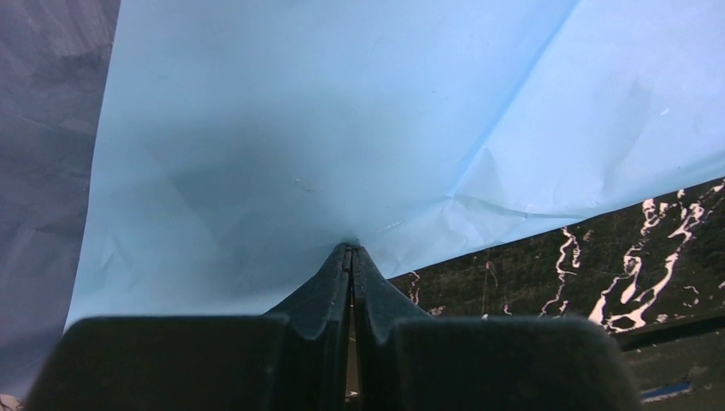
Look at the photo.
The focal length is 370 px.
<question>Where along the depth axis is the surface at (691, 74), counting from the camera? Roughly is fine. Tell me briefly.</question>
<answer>Looks like 129 mm.</answer>
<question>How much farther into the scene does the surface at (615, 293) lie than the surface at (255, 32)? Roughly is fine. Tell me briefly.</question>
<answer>Roughly 92 mm farther from the camera.</answer>
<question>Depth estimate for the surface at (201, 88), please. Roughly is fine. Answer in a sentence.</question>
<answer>Its depth is about 109 mm.</answer>
